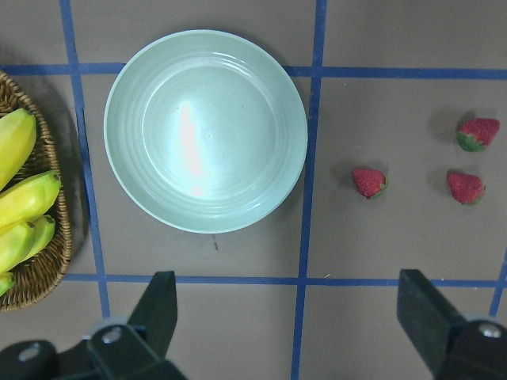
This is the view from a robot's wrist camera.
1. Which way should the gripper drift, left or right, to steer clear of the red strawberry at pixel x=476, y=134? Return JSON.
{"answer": "left"}
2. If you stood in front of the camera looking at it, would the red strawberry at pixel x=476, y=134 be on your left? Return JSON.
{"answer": "yes"}
